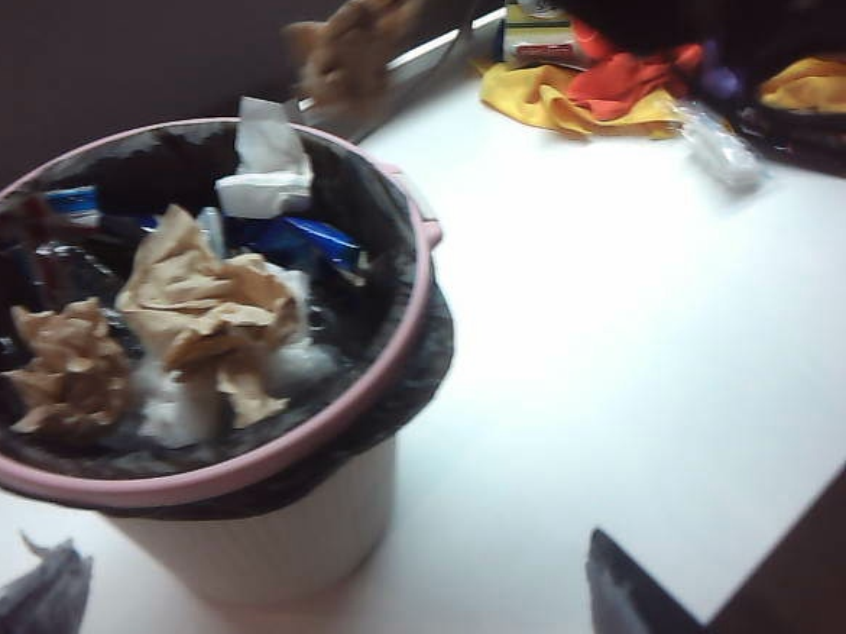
the paper at pixel (73, 388) horizontal side vs hand = left
